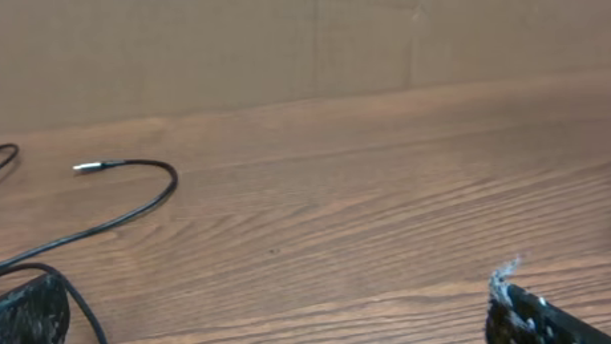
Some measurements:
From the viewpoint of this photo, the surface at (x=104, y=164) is 48cm away.
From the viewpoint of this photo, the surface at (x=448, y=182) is 45cm away.
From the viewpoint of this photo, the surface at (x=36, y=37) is 51cm away.
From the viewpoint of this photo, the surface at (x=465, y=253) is 36cm away.
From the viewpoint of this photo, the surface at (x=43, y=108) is 56cm away.
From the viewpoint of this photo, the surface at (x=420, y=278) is 34cm away.
